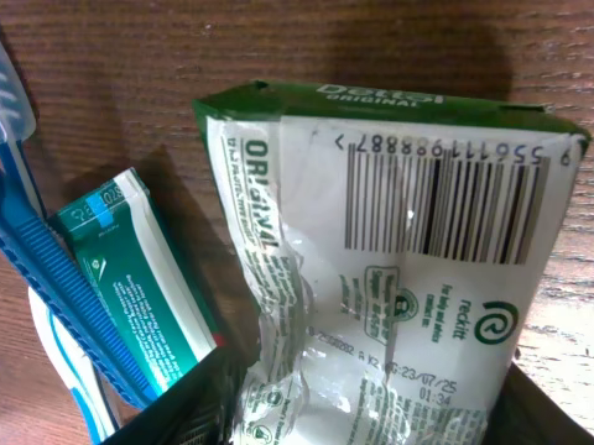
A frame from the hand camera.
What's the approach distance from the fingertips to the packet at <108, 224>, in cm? 2.0 cm.
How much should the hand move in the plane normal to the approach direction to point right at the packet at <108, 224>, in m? Move 0.057 m to the left and 0.028 m up.
